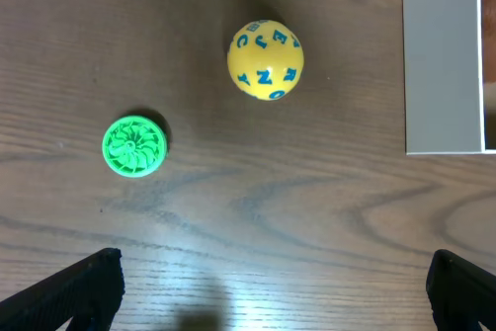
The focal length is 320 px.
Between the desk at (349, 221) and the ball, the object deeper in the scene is the desk.
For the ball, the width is 62 mm.
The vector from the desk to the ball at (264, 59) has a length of 182 mm.
